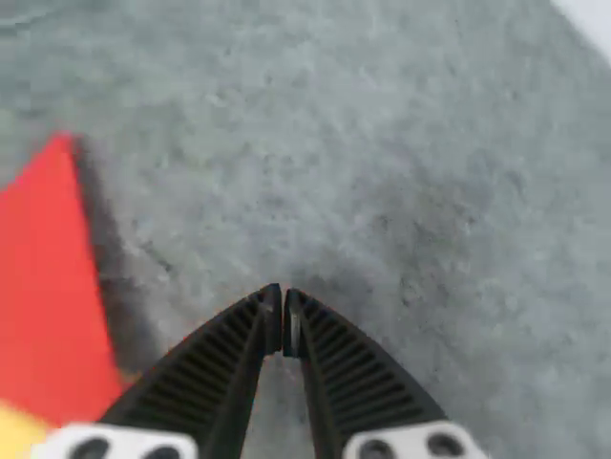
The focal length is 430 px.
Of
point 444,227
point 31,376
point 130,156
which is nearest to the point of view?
point 31,376

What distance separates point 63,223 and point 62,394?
49 millimetres

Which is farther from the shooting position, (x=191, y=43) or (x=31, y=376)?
(x=191, y=43)

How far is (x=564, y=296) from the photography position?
189 millimetres

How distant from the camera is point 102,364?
128 mm

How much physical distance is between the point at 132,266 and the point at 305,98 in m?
0.087

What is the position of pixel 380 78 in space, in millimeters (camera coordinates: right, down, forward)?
(27, -61, 175)

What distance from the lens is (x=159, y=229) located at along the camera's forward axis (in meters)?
0.143

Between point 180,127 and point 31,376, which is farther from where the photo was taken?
point 180,127

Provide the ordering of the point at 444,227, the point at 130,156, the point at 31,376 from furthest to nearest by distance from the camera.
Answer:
the point at 444,227, the point at 130,156, the point at 31,376

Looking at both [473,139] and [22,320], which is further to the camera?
[473,139]

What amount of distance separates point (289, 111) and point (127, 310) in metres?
0.090

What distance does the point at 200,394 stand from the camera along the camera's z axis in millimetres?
86

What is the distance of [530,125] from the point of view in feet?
0.640

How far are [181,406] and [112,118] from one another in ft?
0.335

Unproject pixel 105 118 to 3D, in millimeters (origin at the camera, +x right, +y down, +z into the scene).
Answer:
(-69, -37, 143)

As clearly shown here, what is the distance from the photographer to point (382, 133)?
0.173 metres

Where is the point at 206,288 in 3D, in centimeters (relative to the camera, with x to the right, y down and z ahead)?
(-3.6, 2.0, 14.5)

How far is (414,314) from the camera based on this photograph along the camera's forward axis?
0.166 m

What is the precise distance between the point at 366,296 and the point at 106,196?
0.315ft

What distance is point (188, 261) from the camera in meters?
0.144

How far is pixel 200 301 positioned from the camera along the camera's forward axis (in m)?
0.143

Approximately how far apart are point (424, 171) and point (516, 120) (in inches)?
2.16
